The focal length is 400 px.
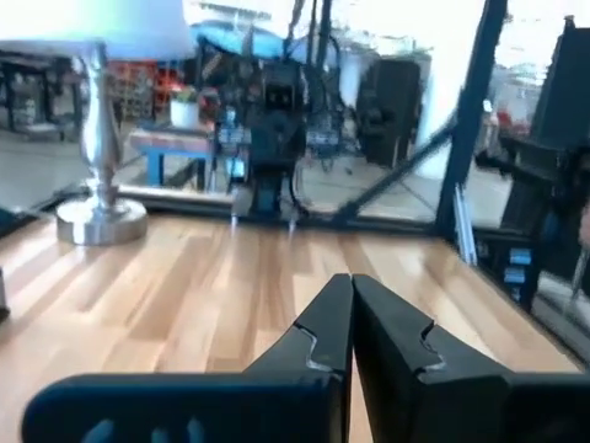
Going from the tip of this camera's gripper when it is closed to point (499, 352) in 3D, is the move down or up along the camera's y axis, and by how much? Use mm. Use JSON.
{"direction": "down", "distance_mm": 130}

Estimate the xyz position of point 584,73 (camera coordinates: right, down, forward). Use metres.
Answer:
(1.821, -0.933, 2.369)

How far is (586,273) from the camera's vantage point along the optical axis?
2518mm

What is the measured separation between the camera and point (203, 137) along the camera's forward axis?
1.806m

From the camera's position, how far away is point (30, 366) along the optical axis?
0.354 m

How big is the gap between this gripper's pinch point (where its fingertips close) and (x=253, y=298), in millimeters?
405

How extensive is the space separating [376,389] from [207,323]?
1.265 ft

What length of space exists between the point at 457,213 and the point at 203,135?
1364 millimetres

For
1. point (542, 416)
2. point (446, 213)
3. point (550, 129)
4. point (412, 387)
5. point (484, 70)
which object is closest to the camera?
point (542, 416)

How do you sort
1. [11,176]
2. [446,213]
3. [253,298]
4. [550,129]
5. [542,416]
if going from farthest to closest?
1. [11,176]
2. [550,129]
3. [446,213]
4. [253,298]
5. [542,416]

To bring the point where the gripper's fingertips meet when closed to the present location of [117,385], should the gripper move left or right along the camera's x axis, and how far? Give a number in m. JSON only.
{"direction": "left", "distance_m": 0.033}

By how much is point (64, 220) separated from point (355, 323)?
24.58 inches

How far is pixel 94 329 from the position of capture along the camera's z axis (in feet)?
1.348

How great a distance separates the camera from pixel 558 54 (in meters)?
2.468

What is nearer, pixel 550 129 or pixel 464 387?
pixel 464 387

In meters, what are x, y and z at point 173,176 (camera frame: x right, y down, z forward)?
(-0.607, -0.226, 2.056)

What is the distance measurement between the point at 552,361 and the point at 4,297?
58.5cm

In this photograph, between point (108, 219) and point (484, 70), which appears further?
point (484, 70)

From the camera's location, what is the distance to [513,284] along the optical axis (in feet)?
2.672

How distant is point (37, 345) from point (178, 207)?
1.343ft

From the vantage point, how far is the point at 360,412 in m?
0.336

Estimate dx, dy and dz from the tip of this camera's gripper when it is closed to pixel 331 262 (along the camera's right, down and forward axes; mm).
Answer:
(41, 45, 523)

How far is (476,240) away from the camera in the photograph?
797 mm

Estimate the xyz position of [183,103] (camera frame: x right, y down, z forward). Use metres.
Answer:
(-0.562, -0.597, 2.069)

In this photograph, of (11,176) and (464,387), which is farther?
(11,176)

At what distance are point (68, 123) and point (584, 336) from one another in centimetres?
600.3

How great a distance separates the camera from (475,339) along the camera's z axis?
18.03 inches
